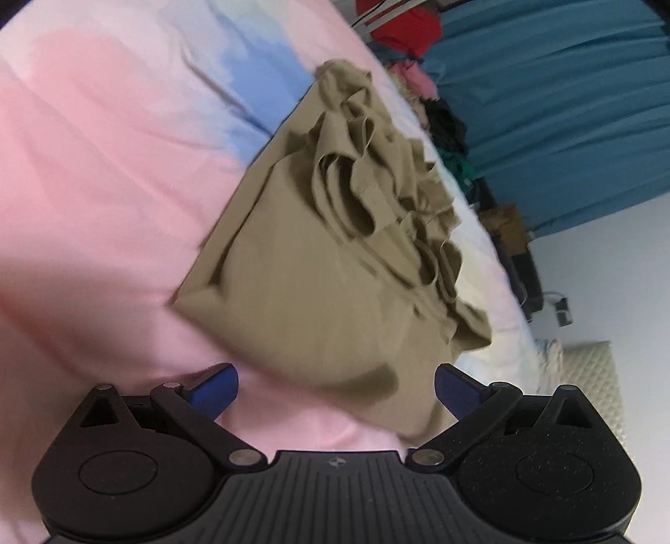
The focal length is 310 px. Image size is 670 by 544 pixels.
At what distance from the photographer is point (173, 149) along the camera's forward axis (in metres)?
0.155

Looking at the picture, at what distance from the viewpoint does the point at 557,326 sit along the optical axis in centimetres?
146.1

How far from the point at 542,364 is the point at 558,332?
1.495ft

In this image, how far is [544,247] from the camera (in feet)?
5.895

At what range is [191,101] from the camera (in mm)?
170

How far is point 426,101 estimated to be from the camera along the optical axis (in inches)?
46.79

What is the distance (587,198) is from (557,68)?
91.4 cm

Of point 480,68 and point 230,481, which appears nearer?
point 230,481

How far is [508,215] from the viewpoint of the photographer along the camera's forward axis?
62.09 inches

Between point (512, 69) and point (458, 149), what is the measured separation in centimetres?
59.5

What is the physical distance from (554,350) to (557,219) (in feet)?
3.389

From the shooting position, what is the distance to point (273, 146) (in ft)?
0.688

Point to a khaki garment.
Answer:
[318, 268]

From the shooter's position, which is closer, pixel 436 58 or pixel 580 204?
pixel 436 58

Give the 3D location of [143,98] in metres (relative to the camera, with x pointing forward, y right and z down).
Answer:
(0.139, -0.123, -0.120)

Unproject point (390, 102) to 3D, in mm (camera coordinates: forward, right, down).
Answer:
(499, 98, -349)

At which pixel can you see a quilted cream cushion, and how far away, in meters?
(594, 376), 1.094 meters

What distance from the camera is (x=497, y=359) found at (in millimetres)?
646

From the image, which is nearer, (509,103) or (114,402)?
(114,402)
